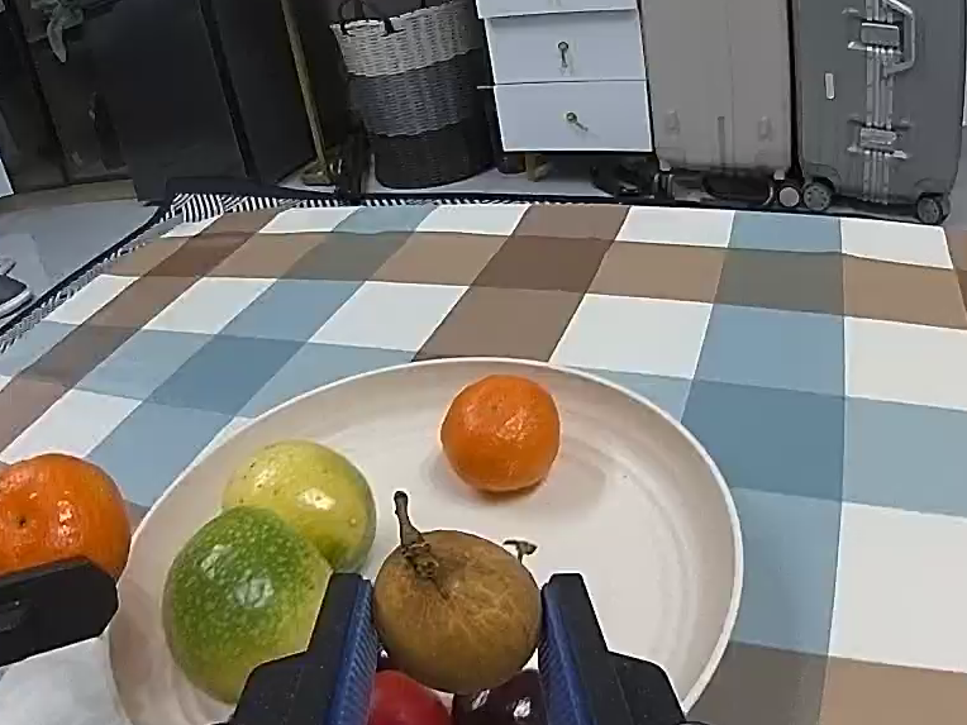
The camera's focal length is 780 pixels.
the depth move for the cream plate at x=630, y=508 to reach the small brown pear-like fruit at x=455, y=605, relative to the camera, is closer
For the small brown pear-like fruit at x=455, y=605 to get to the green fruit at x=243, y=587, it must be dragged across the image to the left.
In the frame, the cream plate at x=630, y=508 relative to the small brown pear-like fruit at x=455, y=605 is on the right.
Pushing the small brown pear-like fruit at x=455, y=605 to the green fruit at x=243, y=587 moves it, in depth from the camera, farther
